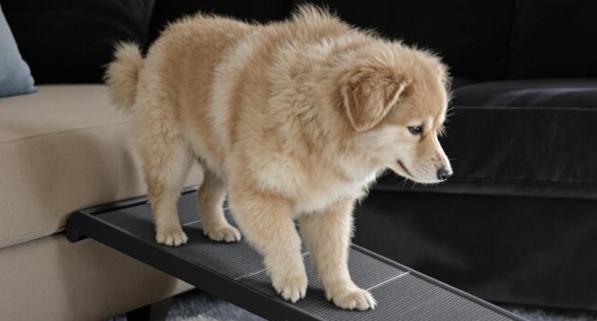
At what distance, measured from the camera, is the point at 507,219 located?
2.35m

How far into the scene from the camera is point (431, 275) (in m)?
2.46

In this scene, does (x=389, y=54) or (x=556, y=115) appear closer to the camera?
(x=389, y=54)

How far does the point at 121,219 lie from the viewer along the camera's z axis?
2.02m

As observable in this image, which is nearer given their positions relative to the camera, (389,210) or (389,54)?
(389,54)

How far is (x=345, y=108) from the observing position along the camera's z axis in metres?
1.65

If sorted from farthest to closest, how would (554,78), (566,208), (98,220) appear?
(554,78)
(566,208)
(98,220)

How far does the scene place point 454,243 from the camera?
241 centimetres

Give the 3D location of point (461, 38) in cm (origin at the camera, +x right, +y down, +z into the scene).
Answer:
(55, -41, 294)

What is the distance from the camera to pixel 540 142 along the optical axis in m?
2.24

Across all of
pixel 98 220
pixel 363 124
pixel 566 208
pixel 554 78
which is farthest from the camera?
pixel 554 78

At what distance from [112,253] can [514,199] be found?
1068 mm

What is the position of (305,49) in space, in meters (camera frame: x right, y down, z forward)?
(0.01, -0.23, 1.79)

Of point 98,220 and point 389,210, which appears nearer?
point 98,220

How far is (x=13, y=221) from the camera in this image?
6.02 feet

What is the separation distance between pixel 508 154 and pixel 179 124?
0.87 m

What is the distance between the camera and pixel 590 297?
7.58 ft

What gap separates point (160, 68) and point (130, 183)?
0.33 meters

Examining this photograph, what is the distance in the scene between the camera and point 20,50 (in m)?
2.87

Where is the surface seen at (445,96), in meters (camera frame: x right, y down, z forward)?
(0.30, -0.13, 1.75)

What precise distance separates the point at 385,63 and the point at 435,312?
22.5 inches

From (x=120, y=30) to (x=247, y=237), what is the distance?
4.48ft

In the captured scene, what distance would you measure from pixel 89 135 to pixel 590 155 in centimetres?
124
